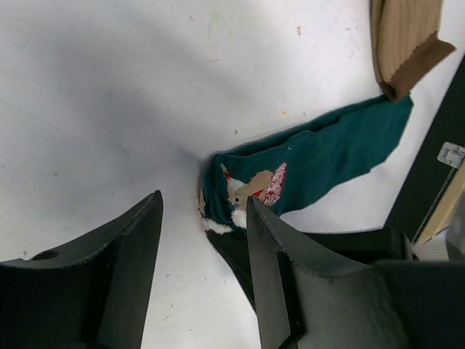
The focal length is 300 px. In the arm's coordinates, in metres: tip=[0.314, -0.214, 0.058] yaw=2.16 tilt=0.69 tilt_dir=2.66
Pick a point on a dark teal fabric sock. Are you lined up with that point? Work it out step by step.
Dark teal fabric sock: at (290, 168)
Where the gripper would land, going straight down: (159, 158)
Error right in the picture ~ 0.097 m
Error up in the picture ~ -0.033 m
Picture right, in the arm's axes = (cos(yaw), sin(yaw)) = (cos(2.16), sin(2.16)) = (-0.556, 0.831)
Picture up, in the arm's axes = (-sin(yaw), cos(yaw)) = (-0.831, -0.556)
Move = error right * picture right + error up * picture up = 0.097 * (-0.556, 0.831) + (-0.033) * (-0.831, -0.556) = (-0.027, 0.099) m
Goal = tip + move = (0.314, -0.214) + (-0.027, 0.099) = (0.287, -0.115) m
Length of the move = sqrt((-0.027)**2 + 0.099**2) = 0.103 m
Lined up (within 0.02 m)? 0.103 >= 0.02, so no
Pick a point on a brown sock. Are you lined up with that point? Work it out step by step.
Brown sock: at (407, 46)
Where the gripper would land, going straight down: (159, 158)
Error right in the picture ~ 0.217 m
Error up in the picture ~ 0.045 m
Picture right, in the arm's axes = (cos(yaw), sin(yaw)) = (cos(2.16), sin(2.16)) = (-0.556, 0.831)
Picture up, in the arm's axes = (-sin(yaw), cos(yaw)) = (-0.831, -0.556)
Move = error right * picture right + error up * picture up = 0.217 * (-0.556, 0.831) + 0.045 * (-0.831, -0.556) = (-0.158, 0.155) m
Goal = tip + move = (0.314, -0.214) + (-0.158, 0.155) = (0.156, -0.059) m
Length of the move = sqrt((-0.158)**2 + 0.155**2) = 0.221 m
Lined up (within 0.02 m)? 0.221 >= 0.02, so no
